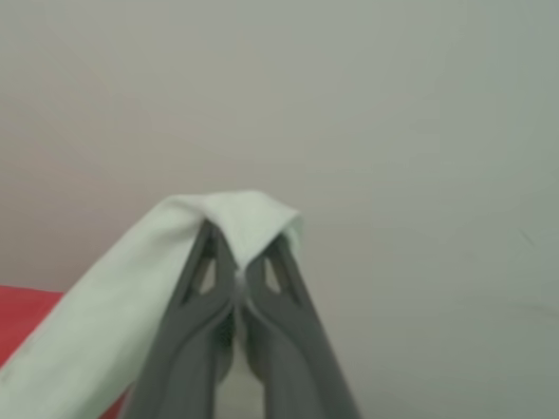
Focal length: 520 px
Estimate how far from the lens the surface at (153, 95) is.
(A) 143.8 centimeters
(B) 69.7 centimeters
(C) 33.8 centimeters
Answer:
C
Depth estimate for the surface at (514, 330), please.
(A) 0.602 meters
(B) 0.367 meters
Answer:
B
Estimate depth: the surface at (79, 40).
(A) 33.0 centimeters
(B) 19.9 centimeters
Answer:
A
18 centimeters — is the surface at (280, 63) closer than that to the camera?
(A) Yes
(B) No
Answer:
B
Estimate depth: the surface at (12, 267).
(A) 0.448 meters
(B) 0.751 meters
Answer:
A
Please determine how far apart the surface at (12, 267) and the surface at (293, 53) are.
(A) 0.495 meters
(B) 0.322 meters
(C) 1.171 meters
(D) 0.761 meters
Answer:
B
